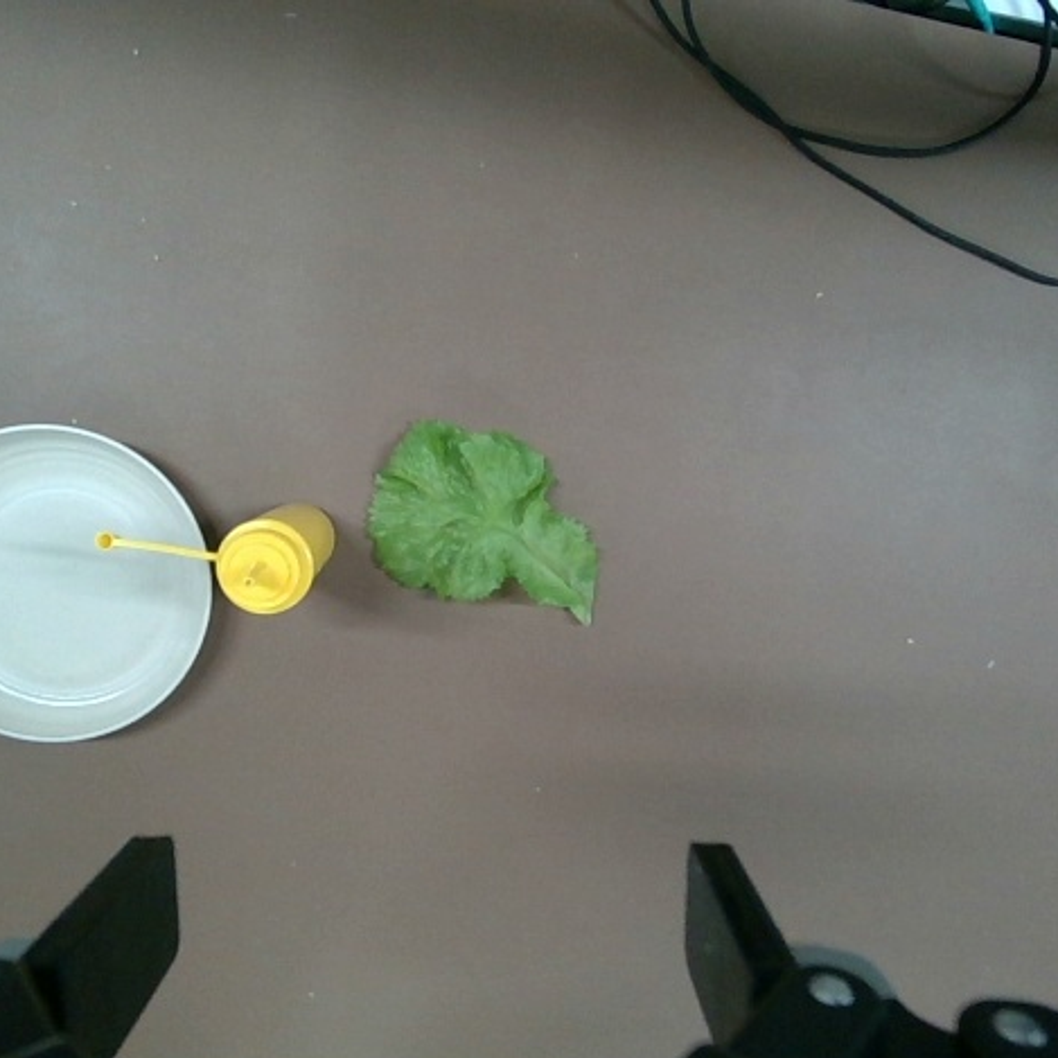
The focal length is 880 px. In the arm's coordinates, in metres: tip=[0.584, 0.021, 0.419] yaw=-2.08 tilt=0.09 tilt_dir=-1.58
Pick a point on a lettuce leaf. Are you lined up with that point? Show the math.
Lettuce leaf: at (481, 517)
Going straight down, the gripper lands at: (424, 590)
Offset right in the picture ≈ 0.037 m
Offset up in the picture ≈ 0.048 m
Picture right, in the arm's axes = (cos(yaw), sin(yaw)) = (cos(-2.08), sin(-2.08)) = (-0.487, -0.873)
Picture up, in the arm's axes = (-sin(yaw), cos(yaw)) = (0.873, -0.487)
Move = offset right × picture right + offset up × picture up = 0.037 × (-0.487, -0.873) + 0.048 × (0.873, -0.487) = (0.024, -0.056) m
Target = tip + move = (0.584, 0.021) + (0.024, -0.056) = (0.608, -0.035) m
Distance to move = √(0.024² + (-0.056)²) = 0.061 m
Lined up (within 0.02 m)? 0.061 ≥ 0.02, so no
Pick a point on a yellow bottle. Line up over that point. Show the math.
Yellow bottle: at (274, 560)
Going straight down, the gripper lands at: (424, 590)
Offset right in the picture ≈ -0.072 m
Offset up in the picture ≈ 0.035 m
Picture right, in the arm's axes = (cos(yaw), sin(yaw)) = (cos(-2.08), sin(-2.08)) = (-0.487, -0.873)
Picture up, in the arm's axes = (-sin(yaw), cos(yaw)) = (0.873, -0.487)
Move = offset right × picture right + offset up × picture up = -0.072 × (-0.487, -0.873) + 0.035 × (0.873, -0.487) = (0.066, 0.046) m
Target = tip + move = (0.584, 0.021) + (0.066, 0.046) = (0.650, 0.067) m
Distance to move = √(0.066² + 0.046²) = 0.080 m
Lined up to begin with (within 0.02 m)? 0.080 ≥ 0.02, so no
